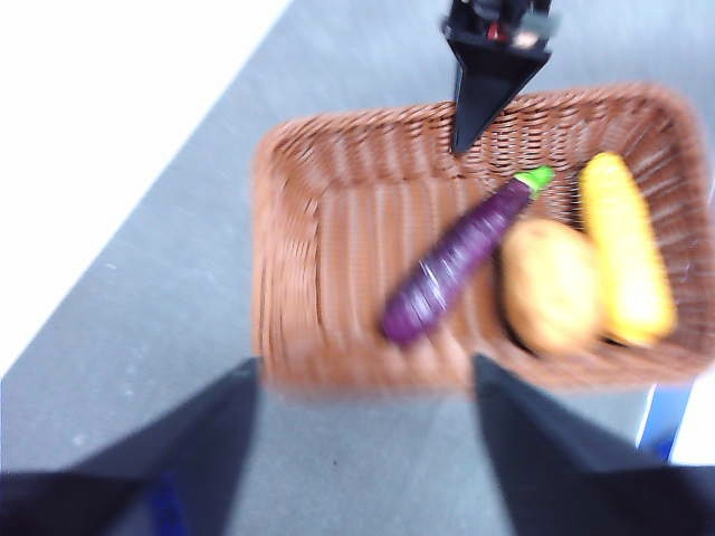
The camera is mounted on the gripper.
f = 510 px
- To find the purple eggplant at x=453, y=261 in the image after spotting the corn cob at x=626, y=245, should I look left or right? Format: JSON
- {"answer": "left"}
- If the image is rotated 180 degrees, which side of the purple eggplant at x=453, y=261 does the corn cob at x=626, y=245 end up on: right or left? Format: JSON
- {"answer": "left"}
